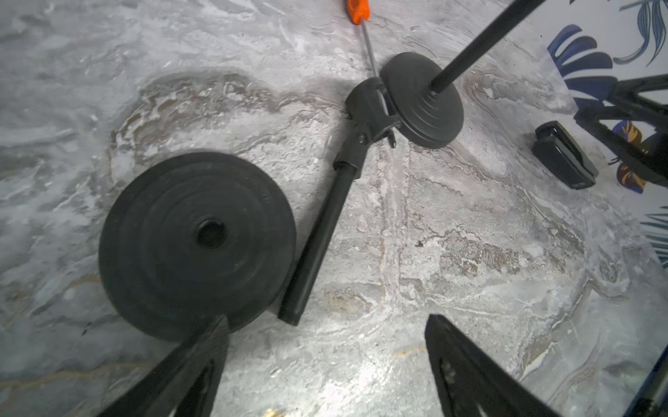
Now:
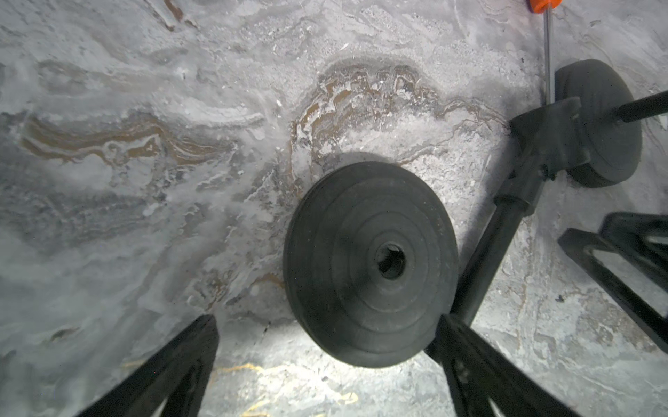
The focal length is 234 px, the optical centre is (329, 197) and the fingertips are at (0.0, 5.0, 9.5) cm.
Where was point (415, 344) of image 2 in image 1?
[253, 305]
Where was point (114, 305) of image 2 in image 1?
out of view
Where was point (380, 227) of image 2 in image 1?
[195, 205]
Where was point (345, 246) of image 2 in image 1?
[154, 226]
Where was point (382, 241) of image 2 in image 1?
[197, 216]
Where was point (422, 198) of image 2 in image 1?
[244, 174]
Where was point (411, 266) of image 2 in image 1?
[233, 233]
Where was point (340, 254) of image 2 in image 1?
[148, 235]
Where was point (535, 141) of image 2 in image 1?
[357, 116]
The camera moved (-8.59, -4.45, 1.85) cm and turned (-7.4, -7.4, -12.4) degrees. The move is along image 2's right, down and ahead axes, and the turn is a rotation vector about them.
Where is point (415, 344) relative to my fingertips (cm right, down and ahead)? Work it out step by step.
Match in image 1: (253, 305)
Lens distortion: small
Without the rotation = (253, 305) rotated by (7.4, 7.4, 12.4) degrees = (271, 253)
Shift in x = 271 - 415 = -144 px
Pixels from centre = 271 - 329 = -58 px
Depth = (focal length * move right - pixels from centre * move ahead) / shift = (234 * (-8.59) - (-58) * 1.85) / (-144) = (-2010.06 - (-107.3)) / (-144) = -1902.76 / (-144) = 13.2 cm
Right of the camera: about 4.9 cm
Down from the camera: about 7.8 cm
From the fingertips = (right, down, depth) - fingertips = (4.9, 7.8, 13.2) - (0.0, 5.0, 9.5) = (4.9, 2.8, 3.7) cm
Between the fingers? no
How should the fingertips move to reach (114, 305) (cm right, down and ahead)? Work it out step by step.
Match in image 1: out of view, so can't triangulate
Depth by eye: about 10.8 cm
Right of the camera: about -9.9 cm
Down from the camera: about 4.7 cm
From the fingertips = (right, down, depth) - fingertips = (-9.9, 4.7, 10.8) - (0.0, 5.0, 9.5) = (-9.9, -0.3, 1.3) cm
Between the fingers? no
